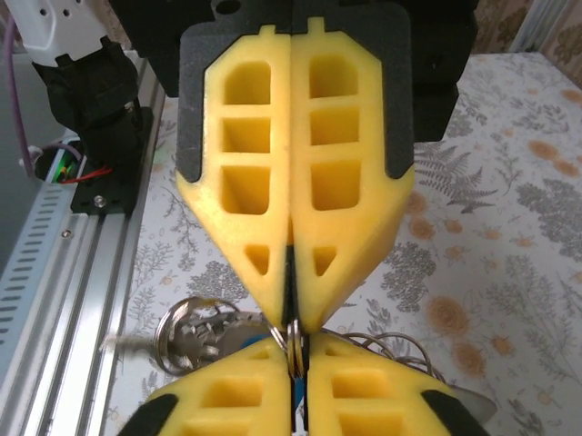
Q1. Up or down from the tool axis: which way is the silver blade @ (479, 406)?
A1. down

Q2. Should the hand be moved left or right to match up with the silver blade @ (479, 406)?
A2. right

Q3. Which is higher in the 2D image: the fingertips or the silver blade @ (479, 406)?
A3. the fingertips

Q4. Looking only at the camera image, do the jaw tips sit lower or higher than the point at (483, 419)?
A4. higher

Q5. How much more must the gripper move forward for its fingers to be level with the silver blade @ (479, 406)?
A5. around 0.127 m

